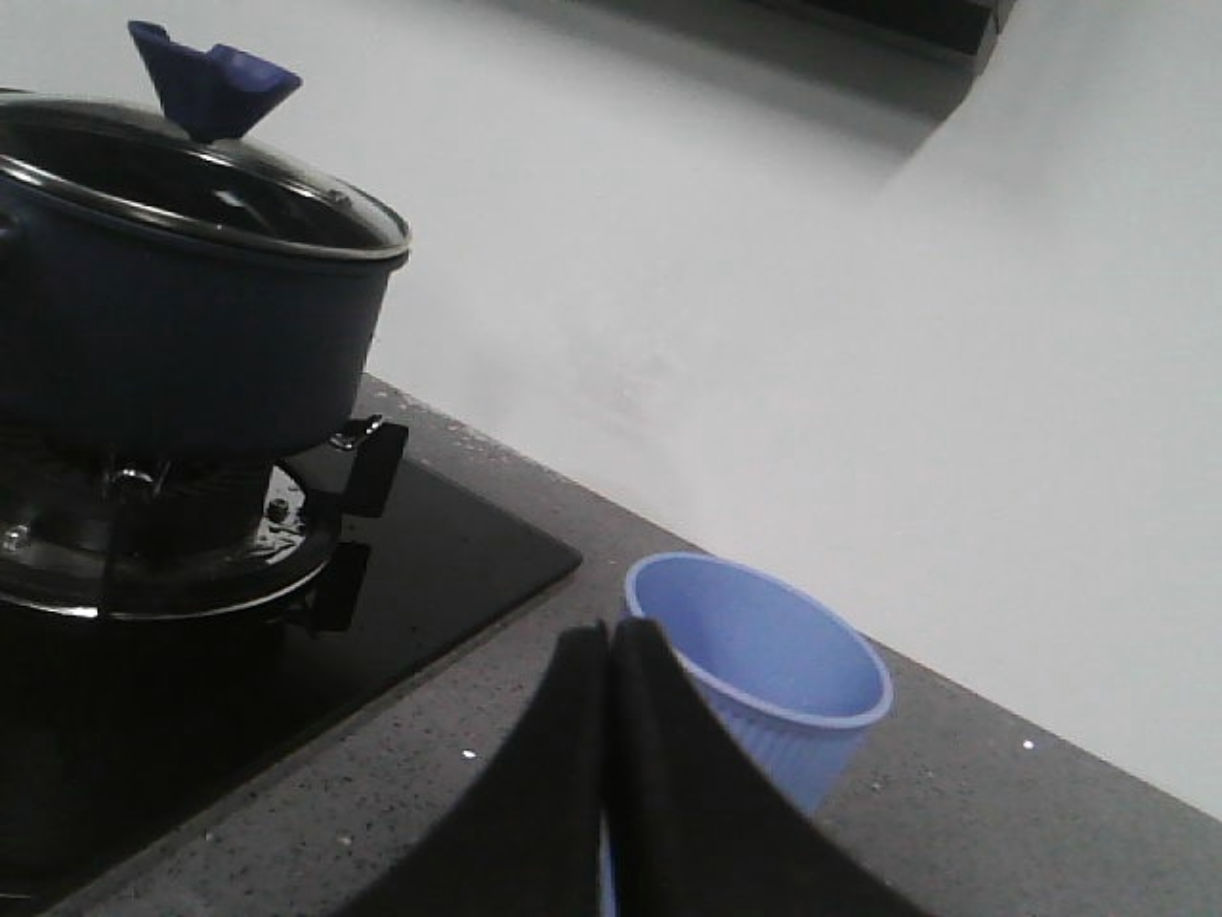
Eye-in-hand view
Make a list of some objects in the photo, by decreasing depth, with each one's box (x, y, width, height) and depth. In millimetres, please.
1. black gas stove: [0, 418, 580, 497]; 338 mm
2. blue plastic cup: [624, 552, 270, 262]; 322 mm
3. dark blue cooking pot: [0, 23, 409, 435]; 296 mm

